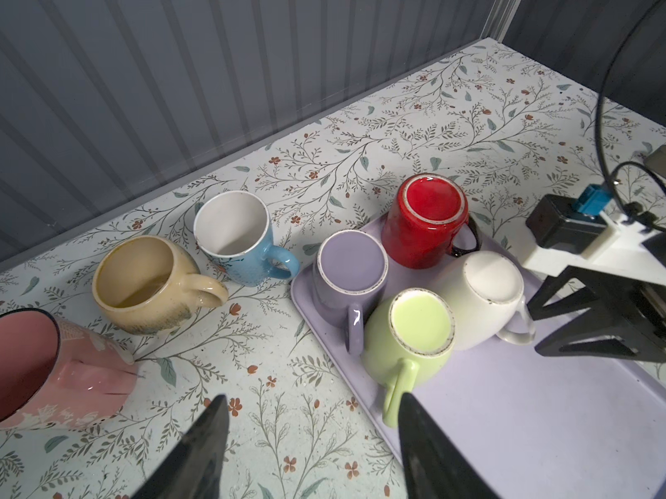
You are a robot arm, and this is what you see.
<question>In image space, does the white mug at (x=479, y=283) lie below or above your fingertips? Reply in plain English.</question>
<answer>The white mug at (x=479, y=283) appears above the fingertips in the camera image.</answer>
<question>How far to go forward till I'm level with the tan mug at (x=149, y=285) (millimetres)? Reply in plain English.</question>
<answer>The axial distance from the jaws to the tan mug at (x=149, y=285) is 250 mm.</answer>
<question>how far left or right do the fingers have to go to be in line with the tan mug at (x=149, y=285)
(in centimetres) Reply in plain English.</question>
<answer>Lining my fingers up with the tan mug at (x=149, y=285) takes a sideways move of 20.9 cm to the left.</answer>
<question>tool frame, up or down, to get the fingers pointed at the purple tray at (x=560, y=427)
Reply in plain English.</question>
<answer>In the gripper's frame, the vertical direction toward the purple tray at (x=560, y=427) is down.</answer>
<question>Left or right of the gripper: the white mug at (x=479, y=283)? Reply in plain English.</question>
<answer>With the gripper as reference, the white mug at (x=479, y=283) sits to the right.</answer>
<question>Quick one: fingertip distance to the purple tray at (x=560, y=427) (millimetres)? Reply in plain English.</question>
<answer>The gap from the gripper tips to the purple tray at (x=560, y=427) is around 341 mm.</answer>
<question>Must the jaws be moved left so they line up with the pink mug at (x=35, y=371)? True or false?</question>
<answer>true</answer>
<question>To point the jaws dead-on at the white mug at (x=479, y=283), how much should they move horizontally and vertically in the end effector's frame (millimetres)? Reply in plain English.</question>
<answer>The sideways and vertical offset from the gripper's axis to the white mug at (x=479, y=283) is 156 mm to the right and 53 mm down.</answer>
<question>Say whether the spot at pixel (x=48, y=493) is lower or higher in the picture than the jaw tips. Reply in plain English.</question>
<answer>In the picture, the spot at pixel (x=48, y=493) appears lower than the jaw tips.</answer>
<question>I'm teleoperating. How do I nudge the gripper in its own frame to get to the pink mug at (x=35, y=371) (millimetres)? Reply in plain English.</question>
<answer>Measured from the fingertips in the tool frame, the pink mug at (x=35, y=371) lies 274 mm to the left, 140 mm down and 141 mm forward.</answer>
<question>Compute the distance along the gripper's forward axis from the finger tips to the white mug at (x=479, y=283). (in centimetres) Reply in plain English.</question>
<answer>In the pointing direction, the distance still to close between the jaws and the white mug at (x=479, y=283) is 15.4 cm.</answer>
